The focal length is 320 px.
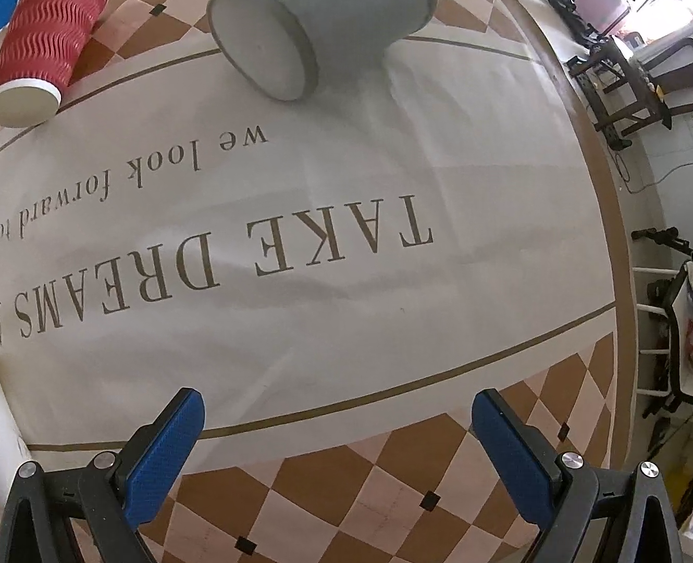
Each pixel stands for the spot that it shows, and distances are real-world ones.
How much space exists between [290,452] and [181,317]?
0.09 metres

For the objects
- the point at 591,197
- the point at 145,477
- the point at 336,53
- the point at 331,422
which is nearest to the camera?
the point at 145,477

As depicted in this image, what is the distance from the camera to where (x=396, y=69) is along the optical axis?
0.572ft

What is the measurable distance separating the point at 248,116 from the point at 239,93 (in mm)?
19

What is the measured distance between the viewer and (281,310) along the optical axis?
0.15 m

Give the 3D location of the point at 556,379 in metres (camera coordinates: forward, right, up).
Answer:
(0.185, 0.150, -0.067)

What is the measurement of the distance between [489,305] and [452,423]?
0.238 ft

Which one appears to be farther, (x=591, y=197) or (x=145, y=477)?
(x=591, y=197)

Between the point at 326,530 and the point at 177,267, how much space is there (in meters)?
0.17

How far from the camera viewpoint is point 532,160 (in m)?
0.19

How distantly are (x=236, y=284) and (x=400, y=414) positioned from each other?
0.360 feet

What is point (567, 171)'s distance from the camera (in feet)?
0.65

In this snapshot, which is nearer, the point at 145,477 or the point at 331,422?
the point at 145,477

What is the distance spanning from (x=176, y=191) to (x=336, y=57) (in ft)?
0.34

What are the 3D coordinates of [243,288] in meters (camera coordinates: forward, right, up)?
(0.151, -0.050, -0.003)

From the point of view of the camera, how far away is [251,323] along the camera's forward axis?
151 millimetres

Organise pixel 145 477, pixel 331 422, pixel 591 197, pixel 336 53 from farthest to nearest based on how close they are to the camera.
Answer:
pixel 591 197 → pixel 331 422 → pixel 336 53 → pixel 145 477

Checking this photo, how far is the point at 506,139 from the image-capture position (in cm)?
18.7

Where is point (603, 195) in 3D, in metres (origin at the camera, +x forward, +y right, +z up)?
(0.206, 0.224, 0.078)

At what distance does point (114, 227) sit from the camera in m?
0.14

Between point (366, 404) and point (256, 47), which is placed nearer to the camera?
point (256, 47)

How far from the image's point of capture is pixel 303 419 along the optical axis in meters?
0.15

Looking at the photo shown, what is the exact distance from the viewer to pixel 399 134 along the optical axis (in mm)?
171
